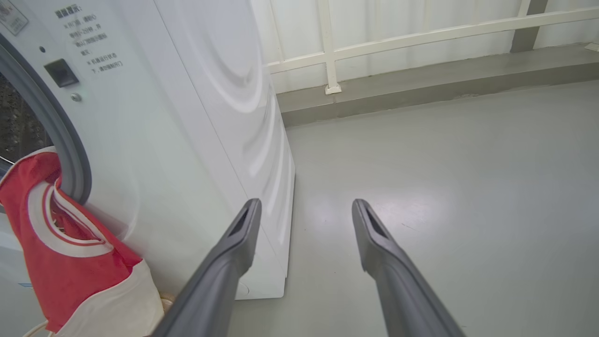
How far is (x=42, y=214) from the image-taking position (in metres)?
0.278

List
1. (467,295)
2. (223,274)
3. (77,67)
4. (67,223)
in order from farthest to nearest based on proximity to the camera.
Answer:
(467,295) > (67,223) > (77,67) > (223,274)

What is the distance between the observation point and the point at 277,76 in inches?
41.10

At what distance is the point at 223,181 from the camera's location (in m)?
0.272

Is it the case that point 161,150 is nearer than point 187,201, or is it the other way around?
point 161,150

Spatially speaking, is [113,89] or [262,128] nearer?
[113,89]

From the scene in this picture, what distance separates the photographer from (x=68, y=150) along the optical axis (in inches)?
10.00

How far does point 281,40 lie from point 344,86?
337 mm

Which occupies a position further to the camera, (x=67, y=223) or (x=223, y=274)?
(x=67, y=223)

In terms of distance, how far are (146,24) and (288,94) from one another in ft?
3.093

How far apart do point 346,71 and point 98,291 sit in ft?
3.641

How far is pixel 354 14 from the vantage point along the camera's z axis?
909mm

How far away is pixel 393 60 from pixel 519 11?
478 mm

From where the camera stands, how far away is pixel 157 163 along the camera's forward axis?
0.237 meters

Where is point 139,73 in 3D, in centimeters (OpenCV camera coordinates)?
(-12.6, -7.4, 18.1)

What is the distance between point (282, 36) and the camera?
37.05 inches

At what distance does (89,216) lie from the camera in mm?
302

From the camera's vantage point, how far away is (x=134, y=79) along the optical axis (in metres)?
0.184

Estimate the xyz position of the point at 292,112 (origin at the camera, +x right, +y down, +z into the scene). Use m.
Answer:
(-0.022, -0.227, 0.966)

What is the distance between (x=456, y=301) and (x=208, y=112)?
496mm

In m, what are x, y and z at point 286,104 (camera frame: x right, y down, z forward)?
(-0.048, -0.276, 1.022)

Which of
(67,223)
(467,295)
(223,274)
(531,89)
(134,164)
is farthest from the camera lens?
(531,89)

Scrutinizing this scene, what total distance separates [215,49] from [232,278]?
0.301 meters
